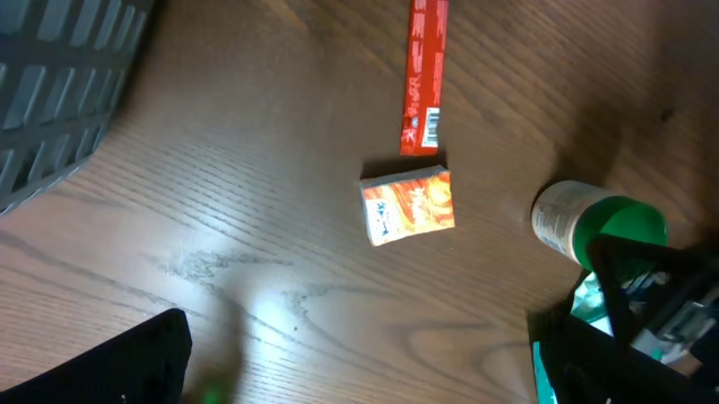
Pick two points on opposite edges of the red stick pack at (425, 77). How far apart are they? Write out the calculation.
Physical size: about 2.9 cm
Endpoints: (405, 76), (441, 78)
Size in pixels = sqrt((441 - 405)^2 + (78 - 76)^2) = 36 px
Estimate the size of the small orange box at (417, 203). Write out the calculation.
Physical size: about 7.2 cm
Endpoints: (365, 213), (450, 197)
Size in pixels = sqrt((450 - 365)^2 + (213 - 197)^2) = 86 px
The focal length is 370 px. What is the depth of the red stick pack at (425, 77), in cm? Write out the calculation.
Depth = focal length * physical size / size in pixels = 370 * 2.9 / 36 = 29.8 cm
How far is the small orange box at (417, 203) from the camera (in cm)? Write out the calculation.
Depth = focal length * physical size / size in pixels = 370 * 7.2 / 86 = 31.0 cm
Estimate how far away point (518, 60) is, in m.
0.311
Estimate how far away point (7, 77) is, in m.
0.129
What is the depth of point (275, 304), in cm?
33.5
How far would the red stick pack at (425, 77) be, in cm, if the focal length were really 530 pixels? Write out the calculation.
Depth = focal length * physical size / size in pixels = 530 * 2.9 / 36 = 42.7 cm
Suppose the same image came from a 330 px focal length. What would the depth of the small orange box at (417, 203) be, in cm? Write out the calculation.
Depth = focal length * physical size / size in pixels = 330 * 7.2 / 86 = 27.6 cm
